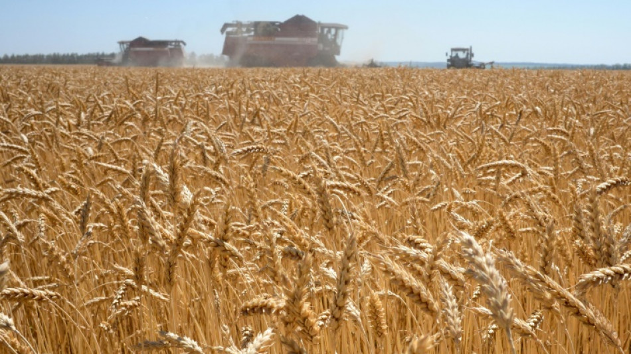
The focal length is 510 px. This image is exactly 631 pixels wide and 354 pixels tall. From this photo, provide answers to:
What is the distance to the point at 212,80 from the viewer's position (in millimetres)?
12234

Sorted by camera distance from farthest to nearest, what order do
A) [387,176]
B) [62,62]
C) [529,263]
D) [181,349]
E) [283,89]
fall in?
[62,62] → [283,89] → [387,176] → [529,263] → [181,349]

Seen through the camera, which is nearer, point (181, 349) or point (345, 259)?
point (345, 259)

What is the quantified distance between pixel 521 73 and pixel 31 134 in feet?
45.0

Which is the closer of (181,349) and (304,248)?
(304,248)

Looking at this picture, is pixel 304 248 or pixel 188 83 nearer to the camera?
pixel 304 248

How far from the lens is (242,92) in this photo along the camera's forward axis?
781 centimetres

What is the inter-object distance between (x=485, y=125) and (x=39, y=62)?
61.8 meters

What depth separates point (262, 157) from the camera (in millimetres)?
3760

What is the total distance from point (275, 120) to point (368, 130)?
1.14 metres

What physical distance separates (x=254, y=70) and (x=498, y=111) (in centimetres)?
1748

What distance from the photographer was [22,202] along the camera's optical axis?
11.1ft

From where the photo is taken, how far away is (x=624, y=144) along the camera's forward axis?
13.4 ft

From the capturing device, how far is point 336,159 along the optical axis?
3131 millimetres

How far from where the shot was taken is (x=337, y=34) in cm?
4169

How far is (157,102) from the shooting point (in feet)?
14.2

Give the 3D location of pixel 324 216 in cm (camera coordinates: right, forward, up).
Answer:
(2, 128, -10)

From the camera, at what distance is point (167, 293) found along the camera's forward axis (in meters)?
1.66

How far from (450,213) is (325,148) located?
717 mm

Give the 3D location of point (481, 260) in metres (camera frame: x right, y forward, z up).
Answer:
(0.24, 0.73, -0.12)

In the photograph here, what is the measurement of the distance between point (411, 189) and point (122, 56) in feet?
149

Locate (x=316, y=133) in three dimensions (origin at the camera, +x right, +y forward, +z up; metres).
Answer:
(0.01, 4.36, 0.37)

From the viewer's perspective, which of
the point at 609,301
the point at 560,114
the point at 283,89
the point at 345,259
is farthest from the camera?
the point at 283,89
